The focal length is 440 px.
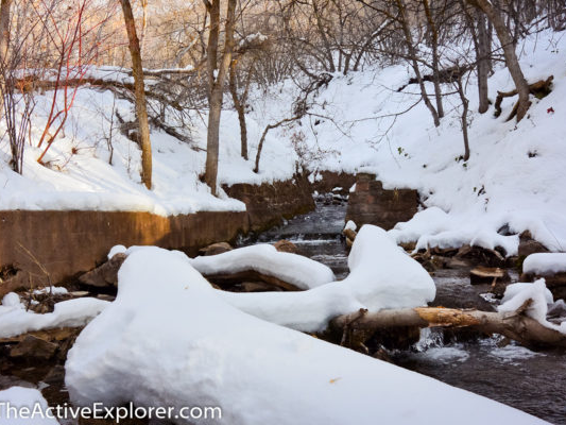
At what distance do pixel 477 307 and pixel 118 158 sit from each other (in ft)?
26.2

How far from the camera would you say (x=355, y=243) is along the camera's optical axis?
17.9 ft

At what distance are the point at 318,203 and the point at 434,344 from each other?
43.1 feet

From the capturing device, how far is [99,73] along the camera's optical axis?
9.64 metres

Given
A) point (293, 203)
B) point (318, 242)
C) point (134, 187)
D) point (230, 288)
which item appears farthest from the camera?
point (293, 203)

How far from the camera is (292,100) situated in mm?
23761

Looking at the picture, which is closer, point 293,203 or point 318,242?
point 318,242

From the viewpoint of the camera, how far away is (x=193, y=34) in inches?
456

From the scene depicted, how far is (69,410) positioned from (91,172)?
21.1ft

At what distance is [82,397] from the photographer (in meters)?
2.44

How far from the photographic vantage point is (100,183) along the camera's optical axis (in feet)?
26.4

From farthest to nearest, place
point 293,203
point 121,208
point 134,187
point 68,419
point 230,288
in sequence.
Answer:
1. point 293,203
2. point 134,187
3. point 121,208
4. point 230,288
5. point 68,419

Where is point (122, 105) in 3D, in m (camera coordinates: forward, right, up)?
(12.14, -4.41, 2.94)

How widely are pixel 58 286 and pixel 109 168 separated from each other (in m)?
3.92

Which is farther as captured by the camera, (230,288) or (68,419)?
(230,288)

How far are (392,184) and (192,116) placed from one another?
6219 mm

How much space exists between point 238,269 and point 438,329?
2519 millimetres

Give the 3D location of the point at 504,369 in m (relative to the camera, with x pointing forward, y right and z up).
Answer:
(3.23, 1.67, -1.18)

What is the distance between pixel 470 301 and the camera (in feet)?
15.7

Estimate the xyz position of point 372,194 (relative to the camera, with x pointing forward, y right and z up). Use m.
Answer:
(11.62, 2.40, 0.47)

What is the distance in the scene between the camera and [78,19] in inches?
287

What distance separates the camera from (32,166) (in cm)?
672

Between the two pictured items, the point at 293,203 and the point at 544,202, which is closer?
the point at 544,202
